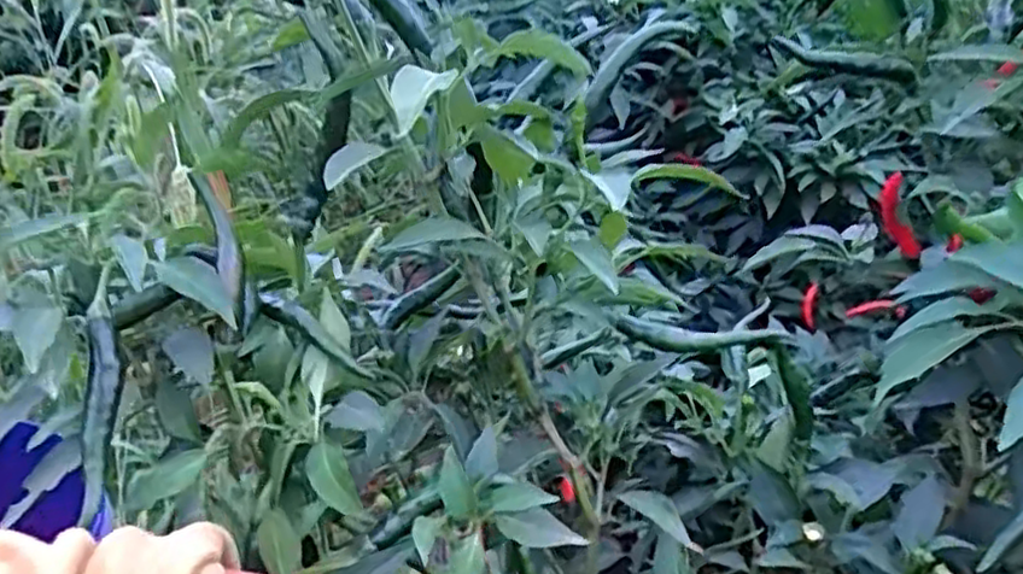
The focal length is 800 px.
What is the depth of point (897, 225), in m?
0.40
